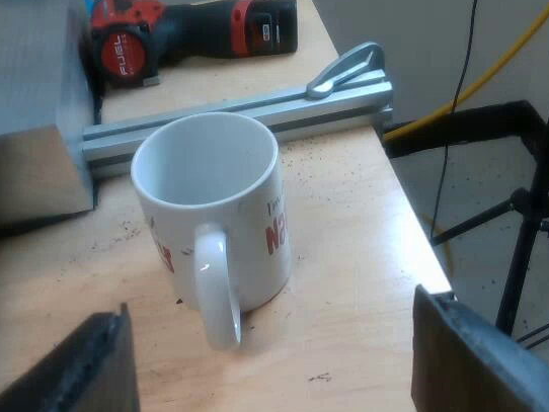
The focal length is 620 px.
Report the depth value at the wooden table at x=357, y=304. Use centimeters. About 37.1 cm
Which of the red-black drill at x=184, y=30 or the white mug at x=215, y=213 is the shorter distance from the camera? The white mug
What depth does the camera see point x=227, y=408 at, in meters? About 0.331 m
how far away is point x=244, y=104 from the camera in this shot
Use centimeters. About 48.3 cm
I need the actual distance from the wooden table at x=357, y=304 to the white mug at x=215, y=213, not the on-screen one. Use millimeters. About 114 mm
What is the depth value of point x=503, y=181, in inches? About 58.3 in
